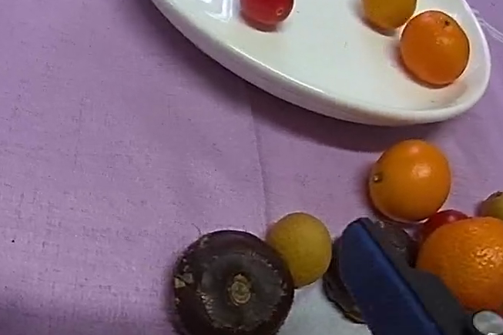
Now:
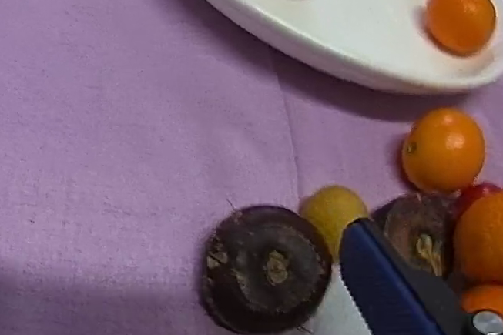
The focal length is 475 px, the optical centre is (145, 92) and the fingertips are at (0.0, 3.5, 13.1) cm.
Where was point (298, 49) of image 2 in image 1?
[270, 84]
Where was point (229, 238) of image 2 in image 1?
[195, 261]
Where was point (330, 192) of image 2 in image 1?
[295, 219]
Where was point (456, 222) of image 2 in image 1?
[418, 248]
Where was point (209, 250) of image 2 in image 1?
[177, 272]
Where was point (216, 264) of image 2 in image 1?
[183, 285]
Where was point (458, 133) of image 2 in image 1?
[424, 164]
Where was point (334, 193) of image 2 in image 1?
[299, 220]
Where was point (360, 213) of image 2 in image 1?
[322, 239]
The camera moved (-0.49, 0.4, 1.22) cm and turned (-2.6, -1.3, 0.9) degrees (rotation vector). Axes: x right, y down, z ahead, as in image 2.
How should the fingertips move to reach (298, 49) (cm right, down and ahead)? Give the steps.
Match in image 1: (270, 84)
Lens distortion: too large to triangulate
Depth ≈ 18.7 cm
Right of the camera ≈ 6.3 cm
Down from the camera ≈ -1.8 cm
Offset = (right, down, depth) - fingertips = (6.3, -1.8, 18.7) - (0.0, 3.5, 13.1) = (6.3, -5.3, 5.6) cm
If I closed now, would that point be between the fingertips? no
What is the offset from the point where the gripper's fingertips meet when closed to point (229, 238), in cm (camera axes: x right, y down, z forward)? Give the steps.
Match in image 1: (195, 261)
Lens distortion: too large to triangulate
Depth ≈ 14.2 cm
Right of the camera ≈ 2.6 cm
Down from the camera ≈ 4.6 cm
Offset = (right, down, depth) - fingertips = (2.6, 4.6, 14.2) - (0.0, 3.5, 13.1) = (2.6, 1.1, 1.1) cm
If I closed now, would that point be between the fingertips? maybe
